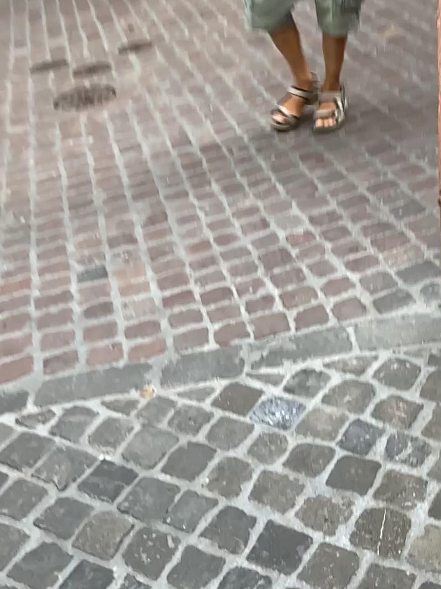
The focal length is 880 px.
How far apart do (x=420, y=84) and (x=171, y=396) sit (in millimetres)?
2063

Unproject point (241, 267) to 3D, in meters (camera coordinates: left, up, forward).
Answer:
(-0.06, 0.08, 2.59)

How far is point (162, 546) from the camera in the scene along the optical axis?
1747 mm

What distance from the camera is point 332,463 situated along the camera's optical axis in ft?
6.01

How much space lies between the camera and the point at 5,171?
3759 mm

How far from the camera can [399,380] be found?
2004mm

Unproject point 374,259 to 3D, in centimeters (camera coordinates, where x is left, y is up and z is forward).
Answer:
(-43, 10, 246)

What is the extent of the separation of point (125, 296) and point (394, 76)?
1801mm

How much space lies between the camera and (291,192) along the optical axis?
2.97 metres

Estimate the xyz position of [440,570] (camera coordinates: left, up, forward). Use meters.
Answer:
(-0.39, -0.49, 1.56)

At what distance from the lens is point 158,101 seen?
419 cm

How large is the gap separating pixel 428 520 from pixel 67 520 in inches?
28.7

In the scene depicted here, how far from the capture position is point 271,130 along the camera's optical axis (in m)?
3.52

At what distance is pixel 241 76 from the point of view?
4.25 metres

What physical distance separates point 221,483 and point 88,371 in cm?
59

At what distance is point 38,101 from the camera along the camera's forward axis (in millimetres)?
4658

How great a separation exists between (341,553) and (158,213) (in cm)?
165
